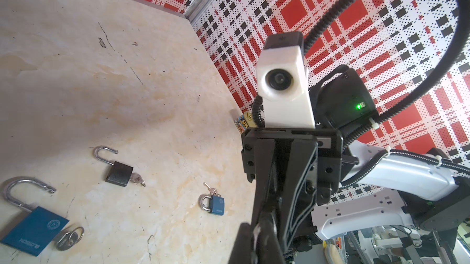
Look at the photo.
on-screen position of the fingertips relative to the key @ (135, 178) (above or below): Below.
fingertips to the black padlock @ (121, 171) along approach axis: 6.6 inches.
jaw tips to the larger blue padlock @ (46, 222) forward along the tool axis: 3.2 inches.
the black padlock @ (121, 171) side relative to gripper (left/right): Left.
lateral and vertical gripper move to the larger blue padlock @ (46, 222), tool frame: Left: 9.4 inches, down: 3.5 inches.
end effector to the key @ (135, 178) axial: 7.1 inches.
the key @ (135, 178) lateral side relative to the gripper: Left.
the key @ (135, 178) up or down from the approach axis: Down.
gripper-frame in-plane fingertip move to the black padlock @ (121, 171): Left: 8.3 inches, down: 3.6 inches.
